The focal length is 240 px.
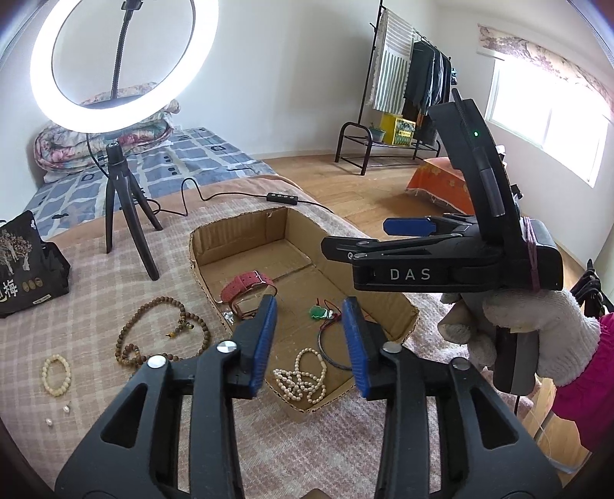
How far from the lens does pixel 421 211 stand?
4.598ft

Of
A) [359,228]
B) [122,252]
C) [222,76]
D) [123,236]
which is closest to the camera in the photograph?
[122,252]

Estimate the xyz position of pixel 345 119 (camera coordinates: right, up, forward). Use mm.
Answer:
(364, 1164, 2026)

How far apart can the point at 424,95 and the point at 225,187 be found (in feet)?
6.69

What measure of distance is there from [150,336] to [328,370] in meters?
0.21

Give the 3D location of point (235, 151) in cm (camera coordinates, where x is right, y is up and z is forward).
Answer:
(-29.1, 36.5, 87.9)

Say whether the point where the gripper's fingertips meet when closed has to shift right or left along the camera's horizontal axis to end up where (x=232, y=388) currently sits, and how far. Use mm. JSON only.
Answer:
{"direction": "left", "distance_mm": 24}

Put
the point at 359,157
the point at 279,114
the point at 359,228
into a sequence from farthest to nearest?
the point at 359,157 > the point at 279,114 > the point at 359,228

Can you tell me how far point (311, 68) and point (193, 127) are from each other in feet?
3.38

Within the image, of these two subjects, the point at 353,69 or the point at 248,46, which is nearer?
the point at 248,46

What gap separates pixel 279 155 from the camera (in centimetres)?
187.1

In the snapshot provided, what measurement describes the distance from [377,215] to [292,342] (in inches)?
43.68

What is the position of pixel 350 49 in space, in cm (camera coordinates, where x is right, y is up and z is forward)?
(38.3, 170.8, 155.5)

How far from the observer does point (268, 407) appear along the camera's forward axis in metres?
0.18

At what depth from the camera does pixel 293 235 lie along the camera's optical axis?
37.7cm

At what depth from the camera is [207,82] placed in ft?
3.88

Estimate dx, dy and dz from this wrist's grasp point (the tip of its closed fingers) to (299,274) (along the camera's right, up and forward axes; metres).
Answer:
(-0.011, -0.011, 0.202)

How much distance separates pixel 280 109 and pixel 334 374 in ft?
6.05

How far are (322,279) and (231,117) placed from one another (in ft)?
5.09

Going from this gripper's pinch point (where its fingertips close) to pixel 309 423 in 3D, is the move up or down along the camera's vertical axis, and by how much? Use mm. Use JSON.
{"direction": "down", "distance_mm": 137}

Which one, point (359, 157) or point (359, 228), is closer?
point (359, 228)

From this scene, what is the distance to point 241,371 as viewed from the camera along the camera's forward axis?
0.07 m

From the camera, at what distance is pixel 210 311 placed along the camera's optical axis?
266 millimetres

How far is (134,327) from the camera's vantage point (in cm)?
21.8

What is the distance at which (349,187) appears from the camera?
152.6cm

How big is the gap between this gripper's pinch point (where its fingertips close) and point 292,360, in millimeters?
131

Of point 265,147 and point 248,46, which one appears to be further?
point 265,147
